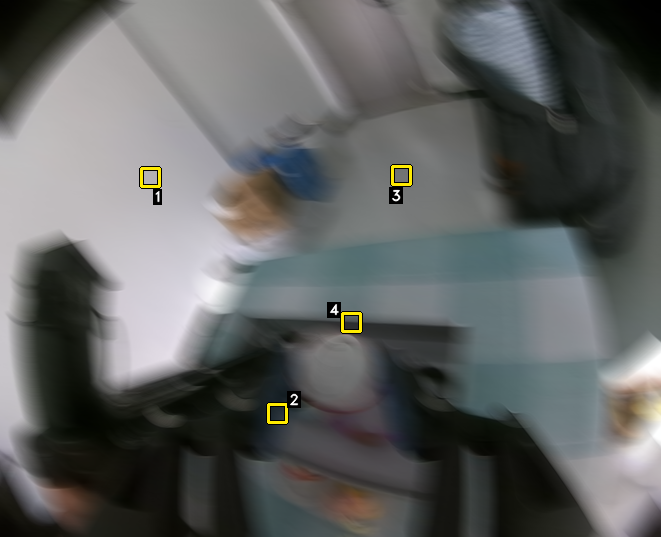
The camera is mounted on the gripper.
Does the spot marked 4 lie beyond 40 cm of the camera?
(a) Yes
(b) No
b
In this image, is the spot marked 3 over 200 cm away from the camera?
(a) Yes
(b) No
b
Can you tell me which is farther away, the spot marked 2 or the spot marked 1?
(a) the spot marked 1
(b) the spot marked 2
a
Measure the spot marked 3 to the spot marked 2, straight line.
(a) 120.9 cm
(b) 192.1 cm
a
